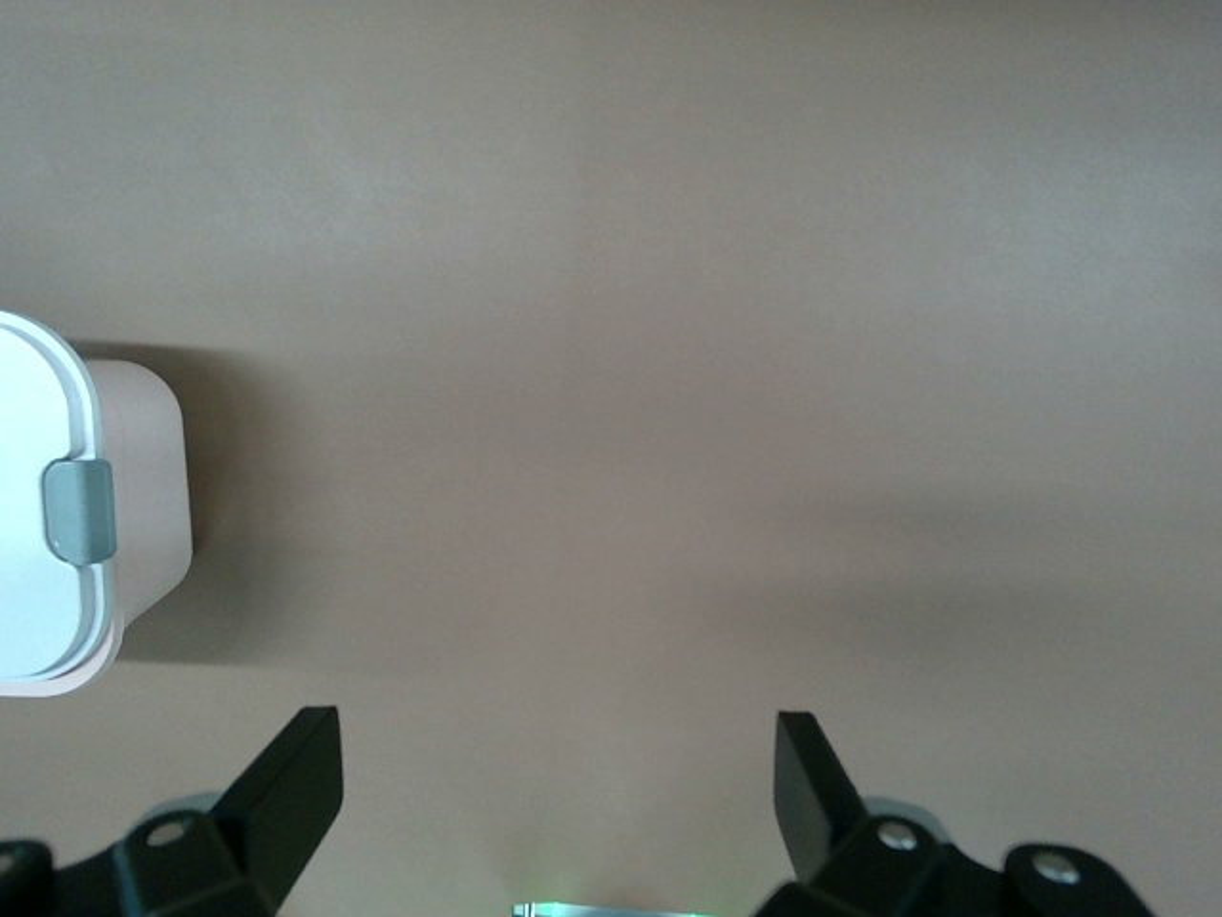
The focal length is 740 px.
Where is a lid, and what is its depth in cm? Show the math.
Position in the image: (58, 495)
Endpoints: (58, 337), (58, 673)
Span in the image = 673 - 337 = 336 px
Real span ≈ 21.4 cm
Distance from the camera = focal length · real span / span in the image = 740 · 21.4 / 336 = 47.1 cm
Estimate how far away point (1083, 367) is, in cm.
57.5
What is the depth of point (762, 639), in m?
0.626
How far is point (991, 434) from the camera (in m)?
0.587
